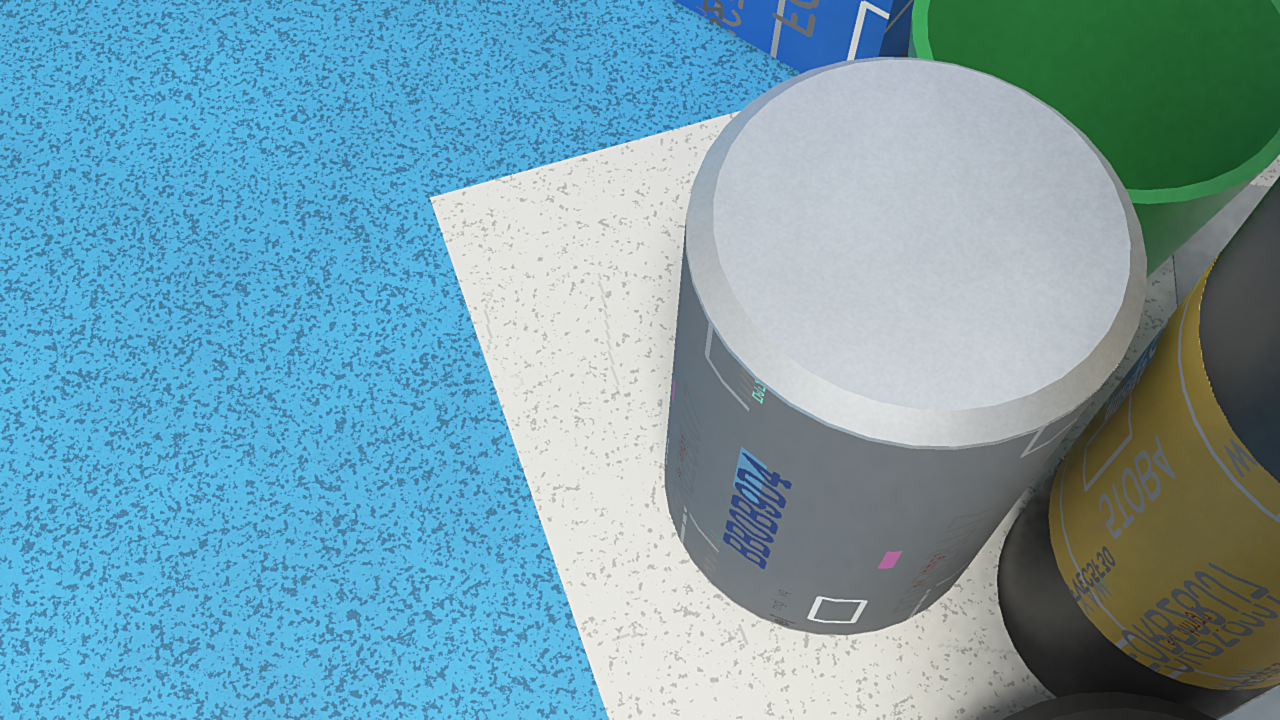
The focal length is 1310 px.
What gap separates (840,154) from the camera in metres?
0.214

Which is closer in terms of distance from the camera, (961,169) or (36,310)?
(961,169)

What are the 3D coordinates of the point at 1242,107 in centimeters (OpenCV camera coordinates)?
(12.5, -5.2, 27.1)

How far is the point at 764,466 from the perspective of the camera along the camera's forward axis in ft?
0.726

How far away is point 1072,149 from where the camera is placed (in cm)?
21.5

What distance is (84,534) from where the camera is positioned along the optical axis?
11.70 inches

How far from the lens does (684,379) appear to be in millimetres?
236

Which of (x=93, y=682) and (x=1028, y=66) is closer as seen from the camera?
(x=93, y=682)

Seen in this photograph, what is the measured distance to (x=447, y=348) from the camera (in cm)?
32.1

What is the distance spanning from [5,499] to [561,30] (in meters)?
0.188

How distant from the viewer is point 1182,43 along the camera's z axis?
285 mm

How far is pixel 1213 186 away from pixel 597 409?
0.143 metres

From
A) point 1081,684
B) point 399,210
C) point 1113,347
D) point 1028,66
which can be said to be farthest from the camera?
point 399,210

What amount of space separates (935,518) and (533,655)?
104mm

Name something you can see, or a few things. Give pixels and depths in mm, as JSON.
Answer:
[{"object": "can", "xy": [885, 333], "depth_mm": 198}]

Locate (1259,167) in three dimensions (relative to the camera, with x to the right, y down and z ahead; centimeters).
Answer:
(11.5, -3.6, 24.3)

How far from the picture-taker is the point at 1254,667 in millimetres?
230
